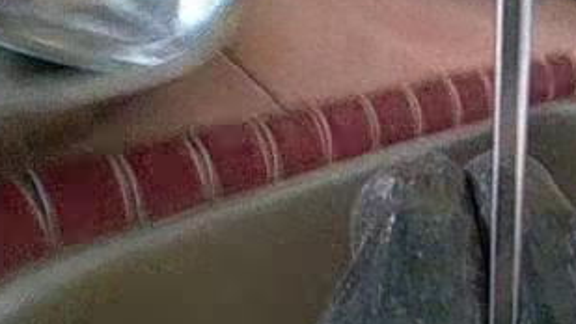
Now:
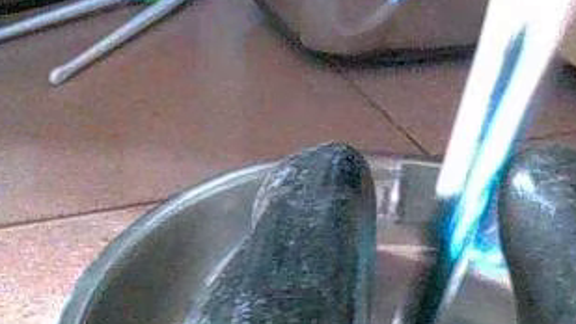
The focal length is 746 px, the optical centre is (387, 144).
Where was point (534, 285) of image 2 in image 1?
on the gripper
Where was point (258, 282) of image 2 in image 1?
on the gripper
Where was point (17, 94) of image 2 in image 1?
out of view
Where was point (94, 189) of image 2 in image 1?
out of view
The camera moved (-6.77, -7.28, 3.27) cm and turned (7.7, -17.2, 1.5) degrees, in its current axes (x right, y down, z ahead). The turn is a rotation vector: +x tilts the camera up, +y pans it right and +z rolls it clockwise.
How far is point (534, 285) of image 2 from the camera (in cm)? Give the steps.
Match in image 1: it moves with the camera, so can't triangulate
Depth by eye: about 7.5 cm
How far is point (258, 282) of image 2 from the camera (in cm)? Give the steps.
Match in image 1: it moves with the camera, so can't triangulate
Depth by eye: about 6.7 cm
